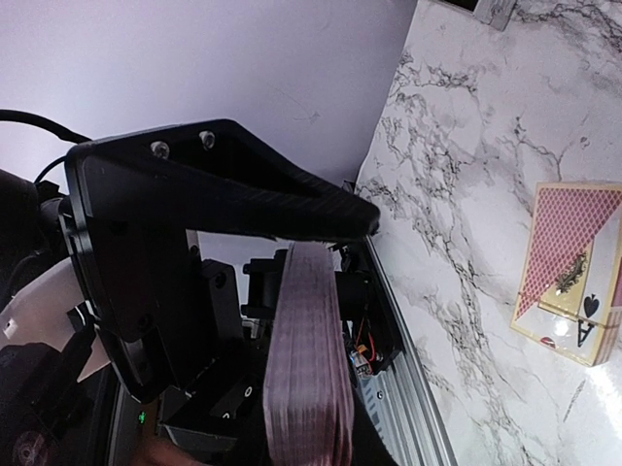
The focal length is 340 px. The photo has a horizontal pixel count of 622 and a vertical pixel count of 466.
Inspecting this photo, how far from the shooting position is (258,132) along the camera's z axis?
1.635ft

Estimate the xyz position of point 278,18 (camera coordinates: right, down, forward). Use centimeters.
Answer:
(-3.4, -28.5, 38.9)

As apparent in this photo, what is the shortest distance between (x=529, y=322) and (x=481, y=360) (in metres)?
0.070

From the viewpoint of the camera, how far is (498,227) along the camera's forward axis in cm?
22.0

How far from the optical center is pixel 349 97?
47.3cm

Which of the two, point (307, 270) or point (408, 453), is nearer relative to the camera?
point (307, 270)

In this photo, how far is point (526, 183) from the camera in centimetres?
19.5

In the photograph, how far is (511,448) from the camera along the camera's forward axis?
6.35 inches

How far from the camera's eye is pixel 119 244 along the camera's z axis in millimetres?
99

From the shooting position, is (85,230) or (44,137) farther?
(44,137)

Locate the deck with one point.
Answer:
(306, 368)

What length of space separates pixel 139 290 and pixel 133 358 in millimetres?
30

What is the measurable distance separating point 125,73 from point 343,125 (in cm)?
34.2

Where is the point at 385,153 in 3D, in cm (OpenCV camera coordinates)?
(10.7, -10.1, 42.4)

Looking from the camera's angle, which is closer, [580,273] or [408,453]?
[580,273]

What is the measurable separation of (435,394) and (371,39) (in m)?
0.448

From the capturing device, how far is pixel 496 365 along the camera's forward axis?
0.650 ft

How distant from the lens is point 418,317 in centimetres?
30.8
